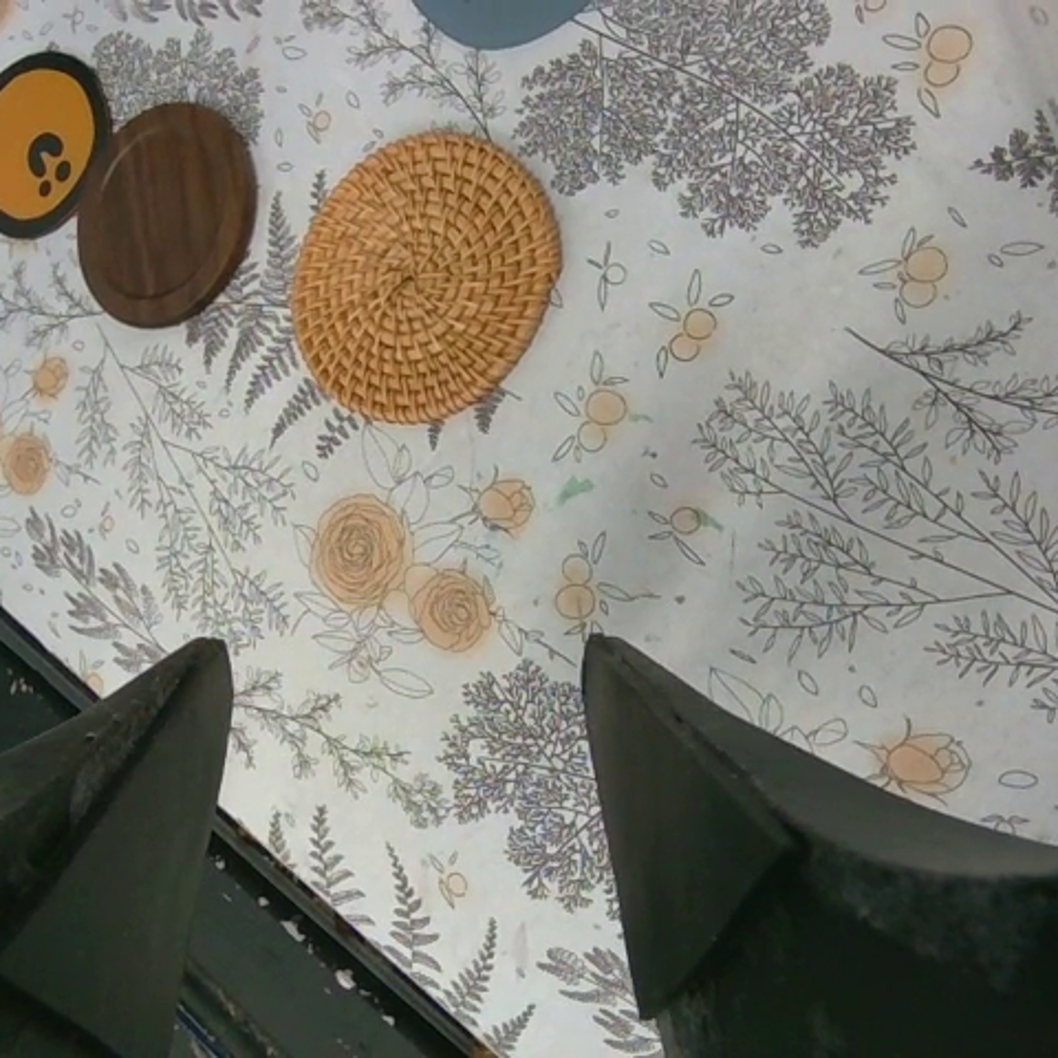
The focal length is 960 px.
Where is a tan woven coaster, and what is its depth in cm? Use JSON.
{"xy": [430, 258], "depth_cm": 32.0}
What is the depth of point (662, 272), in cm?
28.9
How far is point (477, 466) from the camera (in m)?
0.316
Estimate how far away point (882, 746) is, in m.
0.257
